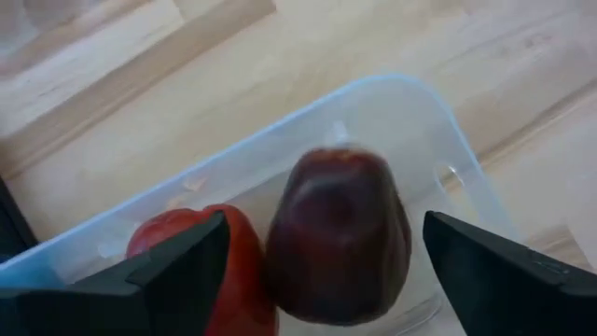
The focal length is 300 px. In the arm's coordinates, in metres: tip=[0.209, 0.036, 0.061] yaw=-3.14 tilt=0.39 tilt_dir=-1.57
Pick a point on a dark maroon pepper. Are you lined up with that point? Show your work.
Dark maroon pepper: at (339, 239)
Spot straight below the gripper: (329, 224)
Offset right in the image: about 0.003 m
Offset up in the image: about -0.004 m
Image right, in the arm's axes = (cos(yaw), sin(yaw)) = (cos(-3.14), sin(-3.14)) = (-1.000, -0.002)
Image up, in the arm's axes = (-sin(yaw), cos(yaw)) = (0.002, -1.000)
Move = offset right * image right + offset up * image up = 0.003 * (-1.000, -0.002) + (-0.004) * (0.002, -1.000) = (-0.003, 0.004) m
Target = tip + move = (0.209, 0.036) + (-0.003, 0.004) = (0.206, 0.040) m
Distance to move = sqrt((-0.003)^2 + 0.004^2) = 0.005 m
Lined up (within 0.02 m)? 0.005 < 0.02, so yes
